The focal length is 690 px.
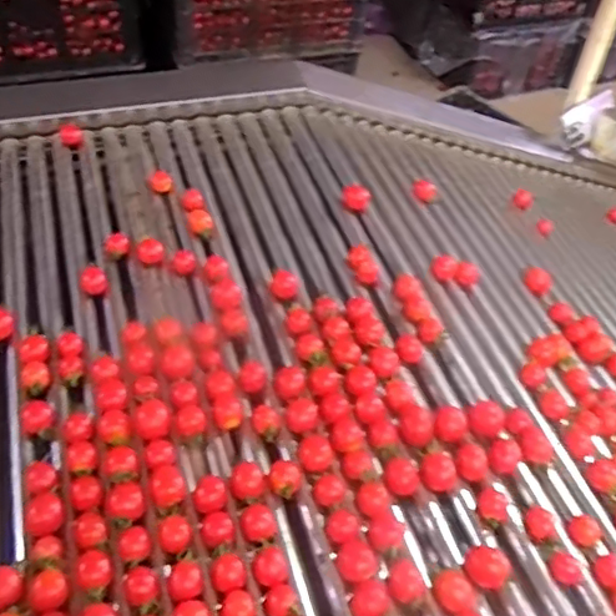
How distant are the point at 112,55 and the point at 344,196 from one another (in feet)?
3.070

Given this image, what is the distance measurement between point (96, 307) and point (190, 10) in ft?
3.199

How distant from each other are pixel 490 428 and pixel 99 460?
1.111ft

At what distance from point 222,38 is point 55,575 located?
1.308m

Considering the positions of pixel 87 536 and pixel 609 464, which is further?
pixel 609 464

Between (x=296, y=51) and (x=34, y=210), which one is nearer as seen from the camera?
(x=34, y=210)

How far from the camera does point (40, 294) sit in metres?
0.700

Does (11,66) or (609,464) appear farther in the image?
(11,66)

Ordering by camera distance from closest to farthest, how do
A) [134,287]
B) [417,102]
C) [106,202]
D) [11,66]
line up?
[134,287] < [106,202] < [417,102] < [11,66]

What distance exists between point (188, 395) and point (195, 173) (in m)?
0.336

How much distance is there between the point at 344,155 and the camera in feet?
2.998

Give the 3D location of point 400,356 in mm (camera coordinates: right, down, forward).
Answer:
(90, 46, 680)

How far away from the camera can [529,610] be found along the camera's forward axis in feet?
1.773

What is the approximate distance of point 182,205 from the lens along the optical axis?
31.22 inches

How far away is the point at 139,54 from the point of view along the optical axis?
1530 mm

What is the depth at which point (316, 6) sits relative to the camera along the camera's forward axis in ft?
5.058

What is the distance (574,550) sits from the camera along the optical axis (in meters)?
0.563

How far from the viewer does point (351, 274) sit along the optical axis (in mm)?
759

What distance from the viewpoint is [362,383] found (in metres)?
0.650

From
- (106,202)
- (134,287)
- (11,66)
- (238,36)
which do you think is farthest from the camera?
(238,36)

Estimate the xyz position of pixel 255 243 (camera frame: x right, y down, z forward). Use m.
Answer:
(-0.060, -0.072, 0.773)

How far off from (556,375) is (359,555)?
31.6 centimetres

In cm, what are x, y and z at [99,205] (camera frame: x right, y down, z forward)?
(-24.4, -12.1, 80.2)
